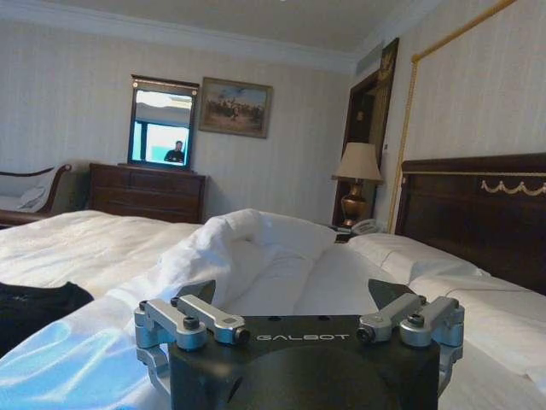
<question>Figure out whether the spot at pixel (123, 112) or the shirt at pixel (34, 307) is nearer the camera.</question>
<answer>the shirt at pixel (34, 307)</answer>
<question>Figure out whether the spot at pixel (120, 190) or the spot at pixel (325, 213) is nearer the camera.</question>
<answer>the spot at pixel (120, 190)</answer>
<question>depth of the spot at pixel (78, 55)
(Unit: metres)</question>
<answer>3.55 m</answer>
